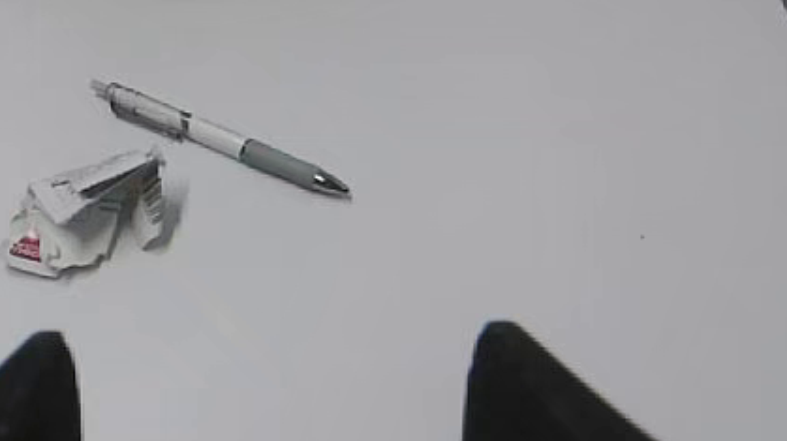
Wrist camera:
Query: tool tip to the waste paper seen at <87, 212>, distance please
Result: 12 in.
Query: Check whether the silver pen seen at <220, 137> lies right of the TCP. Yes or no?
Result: no
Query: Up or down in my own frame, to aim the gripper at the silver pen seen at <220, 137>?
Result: In the gripper's frame, the vertical direction toward the silver pen seen at <220, 137> is down.
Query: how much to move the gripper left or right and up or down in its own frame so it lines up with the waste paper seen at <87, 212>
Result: The gripper should go 3 in to the left and 4 in down.
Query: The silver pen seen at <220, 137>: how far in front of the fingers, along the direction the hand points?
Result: The silver pen seen at <220, 137>: 12 in.
